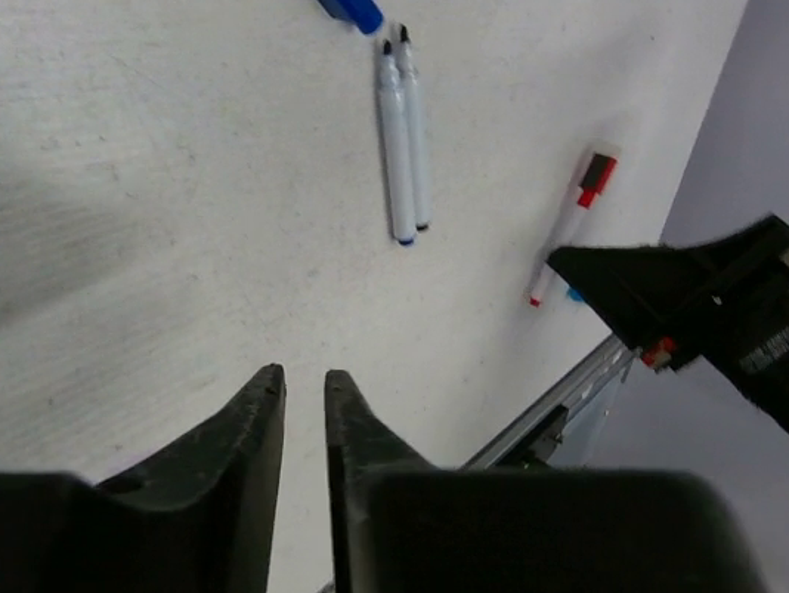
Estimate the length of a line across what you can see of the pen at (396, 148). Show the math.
Physical span ~ 8.3 cm
Edges: (385, 42), (406, 245)
Span in the image = sqrt((406 - 385)**2 + (245 - 42)**2) = 204 px
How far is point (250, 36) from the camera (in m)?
0.17
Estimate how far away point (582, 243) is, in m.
0.44
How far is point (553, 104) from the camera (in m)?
0.31
